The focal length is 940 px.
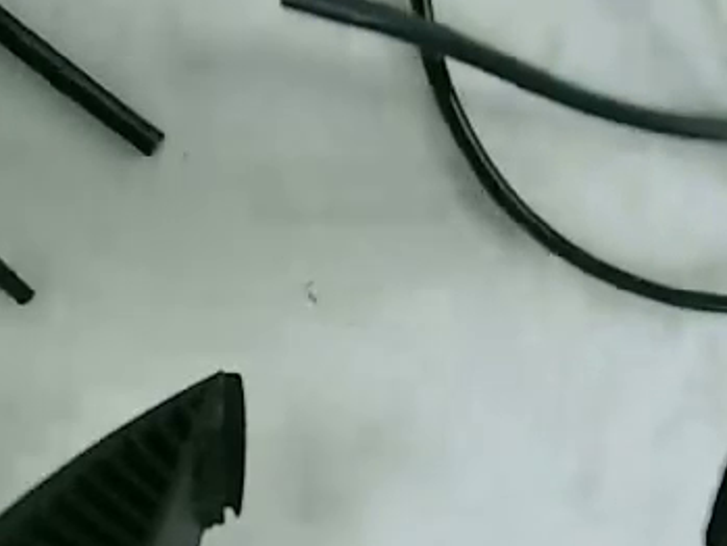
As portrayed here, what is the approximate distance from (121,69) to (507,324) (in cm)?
7.3

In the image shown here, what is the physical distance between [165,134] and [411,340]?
0.051m

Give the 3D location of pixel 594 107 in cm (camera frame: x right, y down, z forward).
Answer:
(3.5, -2.5, 14.4)

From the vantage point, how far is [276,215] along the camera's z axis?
0.148 metres

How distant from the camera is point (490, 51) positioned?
13.5 cm

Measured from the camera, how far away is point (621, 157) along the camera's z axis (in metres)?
0.153

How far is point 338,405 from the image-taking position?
0.152 meters

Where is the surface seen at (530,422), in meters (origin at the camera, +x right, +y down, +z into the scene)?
(0.027, 0.025, 0.157)

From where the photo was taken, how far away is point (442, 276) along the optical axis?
0.500 ft

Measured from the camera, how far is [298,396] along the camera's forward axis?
0.152 metres

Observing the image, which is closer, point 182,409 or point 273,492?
point 182,409

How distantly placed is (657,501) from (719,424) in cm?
1.6

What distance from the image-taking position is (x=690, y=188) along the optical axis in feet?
0.507

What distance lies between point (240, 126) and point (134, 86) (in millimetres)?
17

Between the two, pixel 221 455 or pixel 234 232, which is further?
pixel 234 232

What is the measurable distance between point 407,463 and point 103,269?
0.192ft

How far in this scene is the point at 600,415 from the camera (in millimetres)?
158

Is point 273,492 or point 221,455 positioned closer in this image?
point 221,455

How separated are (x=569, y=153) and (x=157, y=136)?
65 millimetres

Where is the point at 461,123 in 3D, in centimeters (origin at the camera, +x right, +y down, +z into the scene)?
(1.5, -2.3, 14.7)

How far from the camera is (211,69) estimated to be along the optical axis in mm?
145
